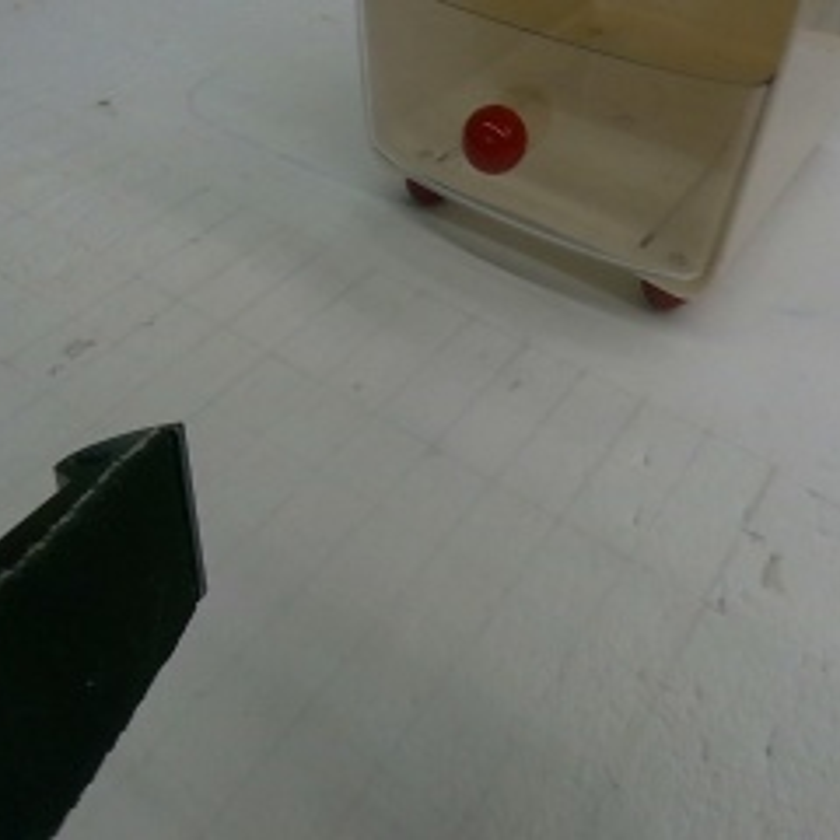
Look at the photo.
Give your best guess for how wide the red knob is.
0.016 m
